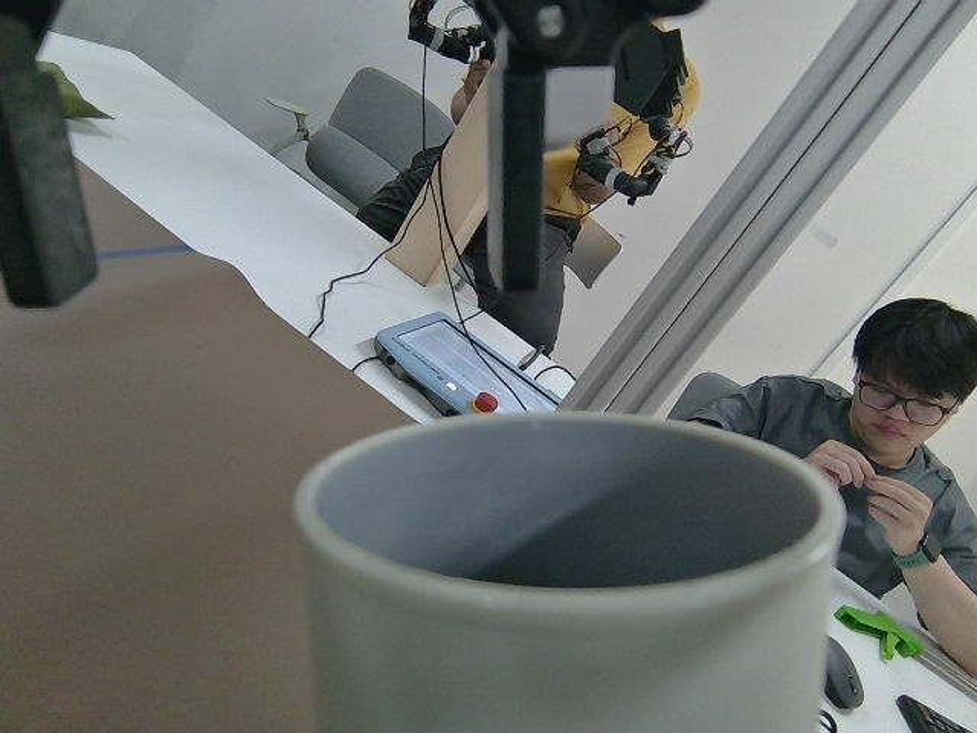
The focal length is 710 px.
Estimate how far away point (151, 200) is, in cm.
94.6
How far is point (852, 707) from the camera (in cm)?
83.6
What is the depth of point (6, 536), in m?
0.333
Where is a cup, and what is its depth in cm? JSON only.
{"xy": [565, 571], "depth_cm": 15.7}
